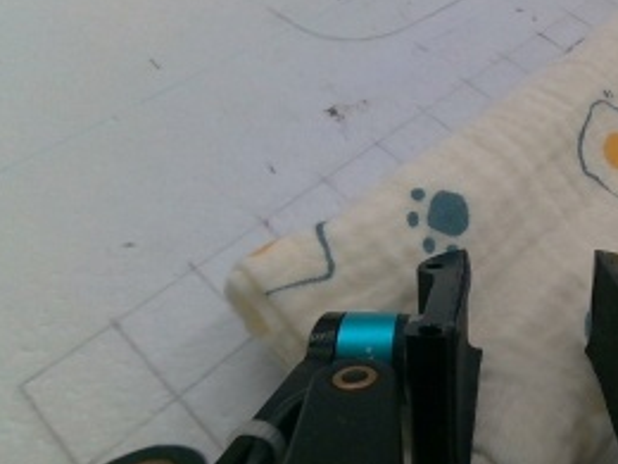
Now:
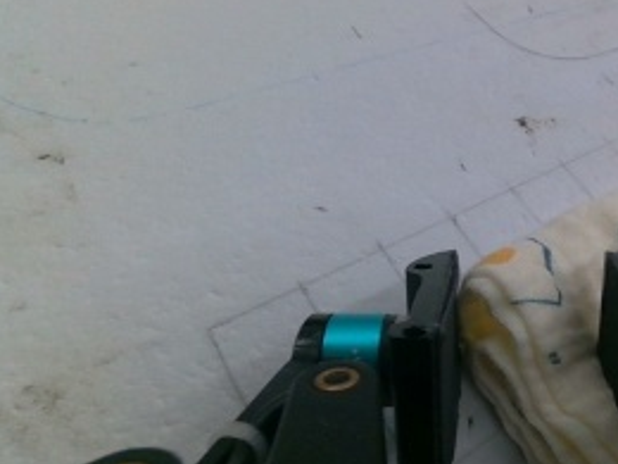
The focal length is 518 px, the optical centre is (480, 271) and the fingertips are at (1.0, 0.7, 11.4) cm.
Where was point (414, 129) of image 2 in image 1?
[220, 145]
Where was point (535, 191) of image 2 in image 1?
[349, 175]
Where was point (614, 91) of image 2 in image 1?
[429, 57]
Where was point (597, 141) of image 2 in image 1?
[412, 111]
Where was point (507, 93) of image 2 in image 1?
[316, 87]
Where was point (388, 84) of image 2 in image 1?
[191, 107]
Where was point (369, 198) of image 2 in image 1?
[178, 223]
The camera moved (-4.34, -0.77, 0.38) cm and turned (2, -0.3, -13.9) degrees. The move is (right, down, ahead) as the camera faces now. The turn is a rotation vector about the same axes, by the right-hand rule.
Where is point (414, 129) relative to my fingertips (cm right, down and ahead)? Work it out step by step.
In image 1: (220, 145)
Lens distortion: small
With the camera's turn undone = (220, 145) rotated by (-2, 0.3, 13.9) degrees = (261, 107)
Disparity in x = 261 - 414 = -153 px
Pixels from centre = 261 - 480 = -219 px
Depth = (focal length * move right - pixels from centre * move ahead) / disparity = (518 * (-4.34) - (-219) * 0.38) / (-153) = (-2248.12 - (-83.22)) / (-153) = -2164.9 / (-153) = 14.1 cm
Right of the camera = (x - centre x) * depth / focal length = (414 - 480) * 14.1 / 518 = -1.8 cm
Down from the camera = (y - centre y) * depth / focal length = (129 - 271) * 14.1 / 518 = -3.9 cm
From the fingertips = (right, down, depth) - fingertips = (-1.8, -3.9, 14.1) - (1.0, 0.7, 11.4) = (-2.8, -4.6, 2.7) cm
Between the fingers? no
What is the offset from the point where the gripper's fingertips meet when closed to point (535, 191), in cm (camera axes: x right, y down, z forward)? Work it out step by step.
In image 1: (349, 175)
Lens distortion: small
With the camera's turn undone = (349, 175) rotated by (-2, 0.3, 13.9) degrees = (377, 165)
Disparity in x = 377 - 535 = -158 px
Pixels from centre = 377 - 480 = -103 px
Depth = (focal length * move right - pixels from centre * move ahead) / disparity = (518 * (-4.34) - (-103) * 0.38) / (-158) = (-2248.12 - (-39.14)) / (-158) = -2208.98 / (-158) = 14.0 cm
Right of the camera = (x - centre x) * depth / focal length = (535 - 480) * 14.0 / 518 = 1.5 cm
Down from the camera = (y - centre y) * depth / focal length = (191 - 271) * 14.0 / 518 = -2.2 cm
From the fingertips = (right, down, depth) - fingertips = (1.5, -2.2, 14.0) - (1.0, 0.7, 11.4) = (0.5, -2.9, 2.6) cm
Between the fingers? no
